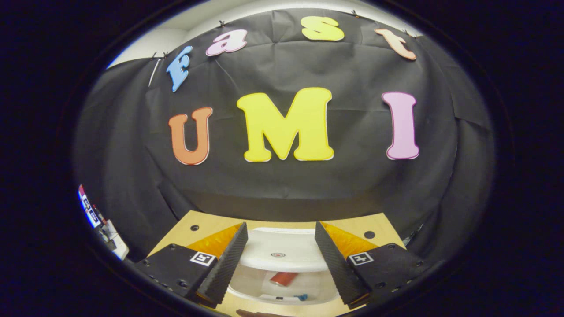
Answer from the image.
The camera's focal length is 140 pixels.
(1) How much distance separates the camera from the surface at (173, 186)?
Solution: The depth of the surface at (173, 186) is 664 mm.
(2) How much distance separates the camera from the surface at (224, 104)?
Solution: The depth of the surface at (224, 104) is 503 mm.
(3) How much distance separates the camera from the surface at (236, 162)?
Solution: The depth of the surface at (236, 162) is 574 mm.
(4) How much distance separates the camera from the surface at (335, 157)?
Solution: The depth of the surface at (335, 157) is 501 mm.
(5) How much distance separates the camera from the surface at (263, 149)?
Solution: The depth of the surface at (263, 149) is 539 mm.
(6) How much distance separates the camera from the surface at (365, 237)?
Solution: The depth of the surface at (365, 237) is 464 mm.
